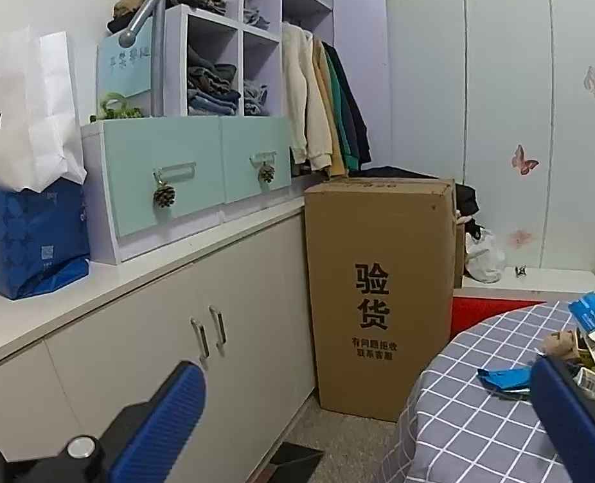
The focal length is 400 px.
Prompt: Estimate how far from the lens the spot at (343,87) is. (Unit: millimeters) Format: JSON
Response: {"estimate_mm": 1474}

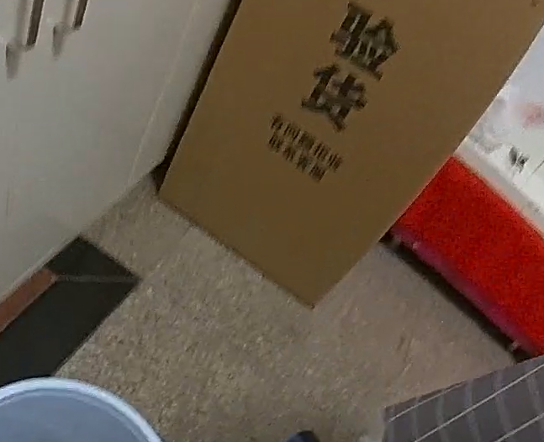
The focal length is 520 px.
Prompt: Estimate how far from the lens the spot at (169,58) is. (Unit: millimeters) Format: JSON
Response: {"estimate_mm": 788}

